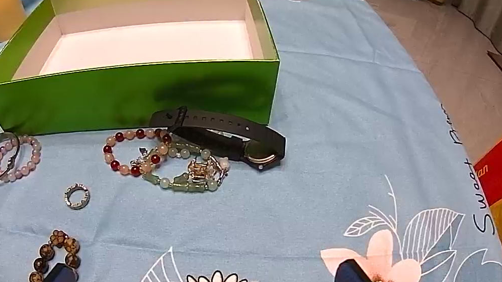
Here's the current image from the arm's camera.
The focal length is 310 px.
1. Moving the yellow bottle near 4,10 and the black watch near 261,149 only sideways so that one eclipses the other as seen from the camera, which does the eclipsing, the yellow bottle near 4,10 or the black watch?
the black watch
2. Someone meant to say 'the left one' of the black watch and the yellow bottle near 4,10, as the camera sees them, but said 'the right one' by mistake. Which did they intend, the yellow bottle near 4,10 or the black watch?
the yellow bottle
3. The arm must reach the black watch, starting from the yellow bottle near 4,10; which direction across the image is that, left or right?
right
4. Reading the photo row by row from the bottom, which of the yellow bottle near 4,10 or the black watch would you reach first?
the black watch
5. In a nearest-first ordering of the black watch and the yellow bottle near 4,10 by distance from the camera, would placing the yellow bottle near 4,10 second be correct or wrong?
correct
